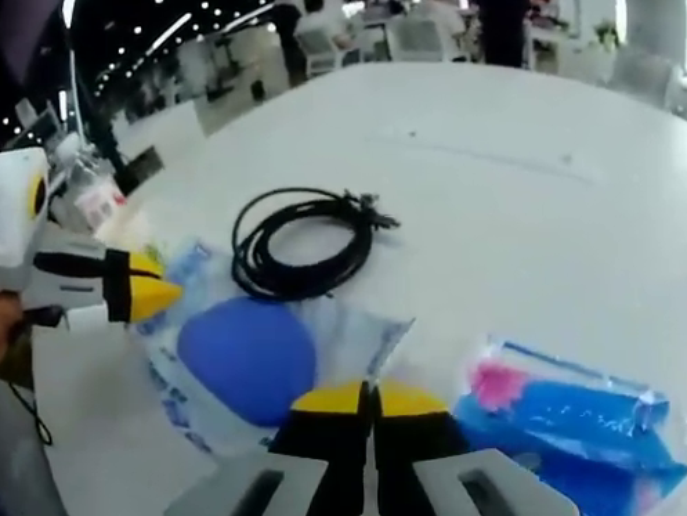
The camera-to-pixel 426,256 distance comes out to 20.5 cm.
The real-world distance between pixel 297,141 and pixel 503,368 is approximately 40.3 cm.
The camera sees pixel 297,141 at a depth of 42.0 cm.
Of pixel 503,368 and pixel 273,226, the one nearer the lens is pixel 503,368.
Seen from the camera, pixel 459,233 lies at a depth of 21.3 cm.
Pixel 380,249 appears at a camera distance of 22.0 cm.
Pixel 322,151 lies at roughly 37.1 cm from the camera.
